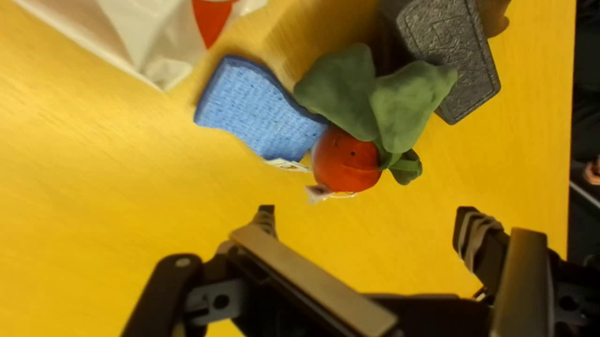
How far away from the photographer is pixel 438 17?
22.2 centimetres

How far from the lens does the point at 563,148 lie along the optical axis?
18.46 inches

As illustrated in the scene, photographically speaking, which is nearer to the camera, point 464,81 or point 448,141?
point 464,81

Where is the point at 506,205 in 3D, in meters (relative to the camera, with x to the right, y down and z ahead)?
(0.313, 0.054, 0.525)

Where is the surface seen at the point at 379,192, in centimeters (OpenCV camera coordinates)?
(9.9, 2.8, 43.3)

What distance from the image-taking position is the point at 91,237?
0.356 m

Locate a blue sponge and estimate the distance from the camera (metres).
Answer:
(263, 109), 0.304 metres

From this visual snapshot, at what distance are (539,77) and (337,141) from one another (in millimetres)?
254

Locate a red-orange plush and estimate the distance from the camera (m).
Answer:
(347, 163), 0.296 m

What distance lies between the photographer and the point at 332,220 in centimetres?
44.6

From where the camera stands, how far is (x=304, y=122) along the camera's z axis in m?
0.320

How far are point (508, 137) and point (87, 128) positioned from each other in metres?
0.461

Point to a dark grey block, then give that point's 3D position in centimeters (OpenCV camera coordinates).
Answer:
[452, 52], at (10.8, -8.4, 24.4)

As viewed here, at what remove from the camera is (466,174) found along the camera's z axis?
45.4 centimetres

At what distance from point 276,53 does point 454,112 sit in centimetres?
15.8

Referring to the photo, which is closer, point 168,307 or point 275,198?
point 168,307

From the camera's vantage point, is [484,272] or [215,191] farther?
[215,191]

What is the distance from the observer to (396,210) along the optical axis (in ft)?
1.533

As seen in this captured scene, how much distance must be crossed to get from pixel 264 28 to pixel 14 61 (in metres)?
0.180

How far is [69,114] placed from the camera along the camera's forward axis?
28.4 centimetres
